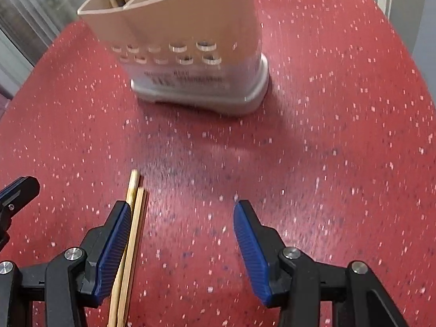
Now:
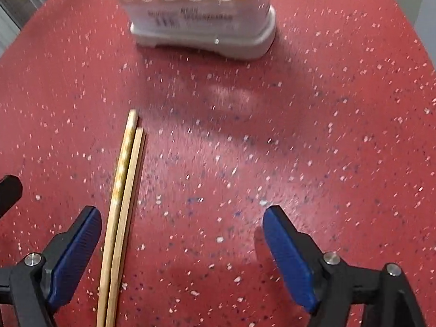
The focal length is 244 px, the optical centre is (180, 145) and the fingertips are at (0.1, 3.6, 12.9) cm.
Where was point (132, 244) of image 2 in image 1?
[135, 290]
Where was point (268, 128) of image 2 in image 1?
[258, 187]
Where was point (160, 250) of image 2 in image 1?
[159, 297]
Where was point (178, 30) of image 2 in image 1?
[173, 89]
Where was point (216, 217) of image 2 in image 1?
[207, 270]
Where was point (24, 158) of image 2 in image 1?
[39, 207]
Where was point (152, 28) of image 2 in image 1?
[150, 85]
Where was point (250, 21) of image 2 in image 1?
[240, 80]
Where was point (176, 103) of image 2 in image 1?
[173, 162]
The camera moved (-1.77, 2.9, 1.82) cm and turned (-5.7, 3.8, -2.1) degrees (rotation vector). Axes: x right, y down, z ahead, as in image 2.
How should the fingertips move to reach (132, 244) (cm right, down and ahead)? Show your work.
Match in image 1: (135, 290)
Lens distortion: too large to triangulate
Depth by eye ~ 16.2 cm
Right of the camera ~ -3.5 cm
Down from the camera ~ 7.0 cm
From the fingertips = (right, down, depth) - fingertips = (-3.5, 7.0, 16.2) - (0.1, 3.6, 12.9) = (-3.6, 3.4, 3.3) cm
Between the fingers? no
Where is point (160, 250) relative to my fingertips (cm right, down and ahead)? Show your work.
Match in image 1: (159, 297)
Lens distortion: too large to triangulate
Depth by eye ~ 15.5 cm
Right of the camera ~ -1.3 cm
Down from the camera ~ 7.1 cm
From the fingertips = (right, down, depth) - fingertips = (-1.3, 7.1, 15.5) - (0.1, 3.6, 12.9) = (-1.4, 3.5, 2.6) cm
Between the fingers? no
